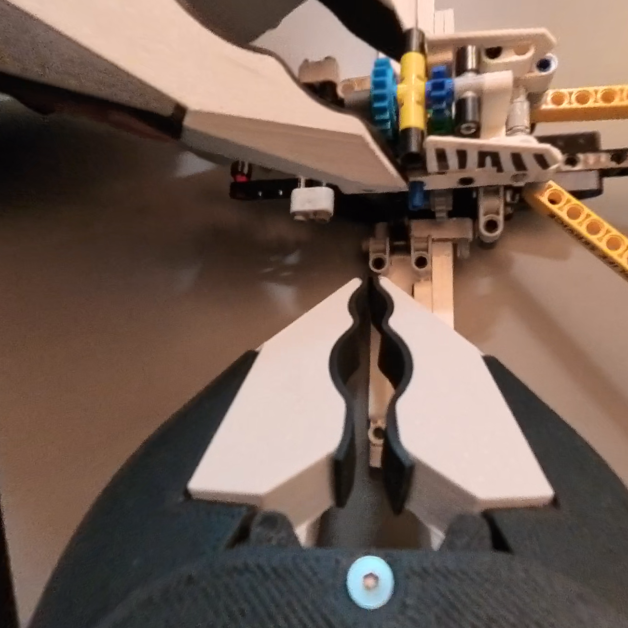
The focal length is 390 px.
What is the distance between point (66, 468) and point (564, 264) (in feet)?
0.71

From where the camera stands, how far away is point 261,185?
15.1 cm

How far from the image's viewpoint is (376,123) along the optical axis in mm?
112

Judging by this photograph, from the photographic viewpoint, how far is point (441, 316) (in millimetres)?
146

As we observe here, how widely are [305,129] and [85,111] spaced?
47 mm

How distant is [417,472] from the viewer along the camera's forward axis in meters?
0.07

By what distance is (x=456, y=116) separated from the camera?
0.346ft

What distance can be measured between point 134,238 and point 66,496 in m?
0.10

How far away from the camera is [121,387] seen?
170 mm

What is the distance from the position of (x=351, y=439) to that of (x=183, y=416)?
0.112ft

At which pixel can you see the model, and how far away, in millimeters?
(486,131), 110 millimeters

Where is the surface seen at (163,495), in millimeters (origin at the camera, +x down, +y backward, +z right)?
(30, -68, -24)

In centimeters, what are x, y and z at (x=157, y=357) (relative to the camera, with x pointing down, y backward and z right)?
(1.8, -17.0, -6.1)

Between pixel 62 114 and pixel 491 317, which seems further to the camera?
pixel 62 114

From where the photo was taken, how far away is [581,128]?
0.16 meters

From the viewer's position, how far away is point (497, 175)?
113 mm
